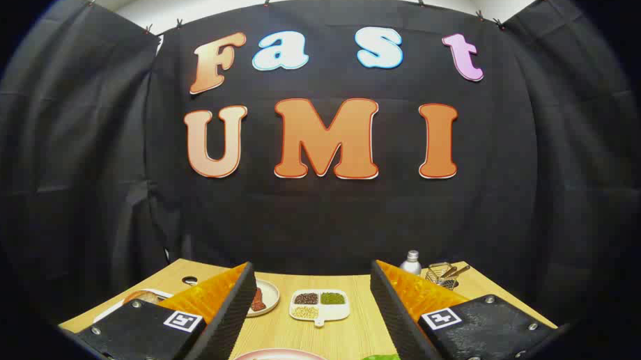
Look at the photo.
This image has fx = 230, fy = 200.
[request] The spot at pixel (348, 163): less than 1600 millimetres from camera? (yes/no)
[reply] yes
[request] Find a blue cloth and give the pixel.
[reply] not in the image
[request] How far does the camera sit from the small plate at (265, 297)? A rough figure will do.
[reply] 558 millimetres
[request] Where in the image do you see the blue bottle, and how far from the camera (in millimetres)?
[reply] not found
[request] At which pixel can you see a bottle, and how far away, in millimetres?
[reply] (412, 262), 506 millimetres
